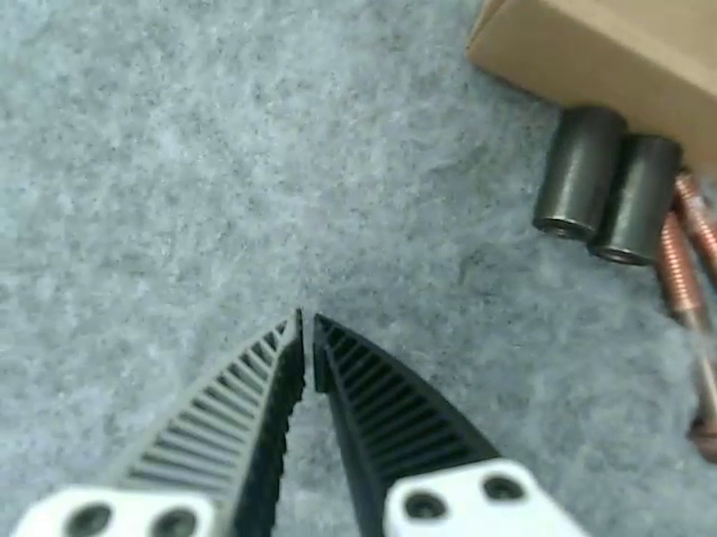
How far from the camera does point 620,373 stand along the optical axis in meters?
0.152

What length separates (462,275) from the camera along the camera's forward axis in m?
0.149

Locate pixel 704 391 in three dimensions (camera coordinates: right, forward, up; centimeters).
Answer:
(10.4, 15.3, -3.6)

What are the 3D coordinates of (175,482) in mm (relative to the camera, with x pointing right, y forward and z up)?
(-29, 80, -33)

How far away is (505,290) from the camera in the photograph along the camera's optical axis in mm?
150

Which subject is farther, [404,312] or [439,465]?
[404,312]

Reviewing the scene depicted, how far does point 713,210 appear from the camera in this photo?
15.8 centimetres

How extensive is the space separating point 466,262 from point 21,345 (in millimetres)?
126

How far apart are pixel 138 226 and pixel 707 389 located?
0.174 metres

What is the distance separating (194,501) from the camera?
0.072m

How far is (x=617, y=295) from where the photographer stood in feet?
0.503

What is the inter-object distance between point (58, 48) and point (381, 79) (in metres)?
0.092

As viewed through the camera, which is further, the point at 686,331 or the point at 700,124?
the point at 686,331

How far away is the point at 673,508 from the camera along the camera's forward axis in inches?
5.95

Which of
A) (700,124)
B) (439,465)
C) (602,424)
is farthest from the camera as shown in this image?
(602,424)

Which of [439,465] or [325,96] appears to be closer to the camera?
[439,465]

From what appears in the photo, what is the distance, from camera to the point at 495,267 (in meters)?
0.150

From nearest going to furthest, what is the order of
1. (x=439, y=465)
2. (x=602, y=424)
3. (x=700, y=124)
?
(x=439, y=465), (x=700, y=124), (x=602, y=424)

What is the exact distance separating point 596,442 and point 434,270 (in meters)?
0.070

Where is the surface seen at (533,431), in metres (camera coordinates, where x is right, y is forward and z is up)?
(0.051, 0.149, -0.047)

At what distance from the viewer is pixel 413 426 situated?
0.092m

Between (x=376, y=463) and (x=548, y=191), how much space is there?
3.74 inches

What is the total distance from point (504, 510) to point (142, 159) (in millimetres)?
126
